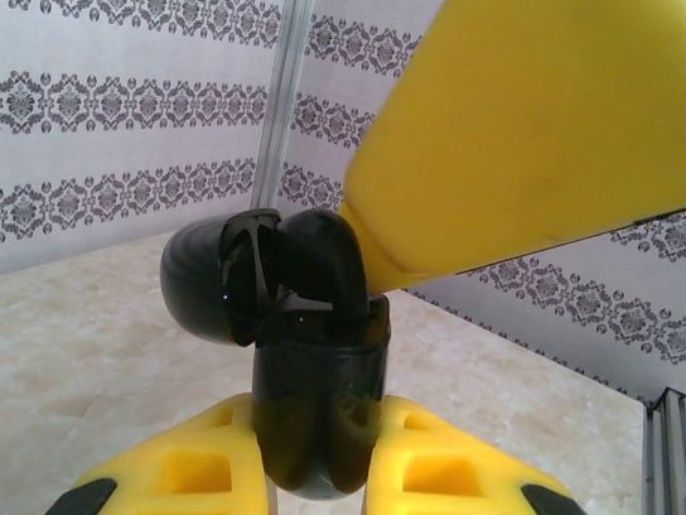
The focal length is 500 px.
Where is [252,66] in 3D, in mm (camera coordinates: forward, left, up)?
(831, 154, 326)

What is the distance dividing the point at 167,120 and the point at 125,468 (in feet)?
2.429

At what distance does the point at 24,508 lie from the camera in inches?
13.25

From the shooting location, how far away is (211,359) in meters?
0.535

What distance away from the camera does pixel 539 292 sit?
0.770 meters

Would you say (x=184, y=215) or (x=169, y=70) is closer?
(x=169, y=70)

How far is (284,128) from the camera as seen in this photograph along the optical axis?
3.023ft

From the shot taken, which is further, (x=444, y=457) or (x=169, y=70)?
(x=169, y=70)

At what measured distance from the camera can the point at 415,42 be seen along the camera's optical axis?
770mm

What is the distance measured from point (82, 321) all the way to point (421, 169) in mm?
576

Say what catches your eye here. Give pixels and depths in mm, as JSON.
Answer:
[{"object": "open black case", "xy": [317, 383], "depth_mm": 67}]

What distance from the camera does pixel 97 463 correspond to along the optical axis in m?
0.383

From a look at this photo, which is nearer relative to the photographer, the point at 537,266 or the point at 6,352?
the point at 6,352

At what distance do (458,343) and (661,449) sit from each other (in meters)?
0.255

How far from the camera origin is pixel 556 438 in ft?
1.822

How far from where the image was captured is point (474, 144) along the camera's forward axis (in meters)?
0.048

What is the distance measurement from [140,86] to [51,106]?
13.1 cm

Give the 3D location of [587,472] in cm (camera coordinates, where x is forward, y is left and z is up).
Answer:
(51.8, -24.7, -21.8)
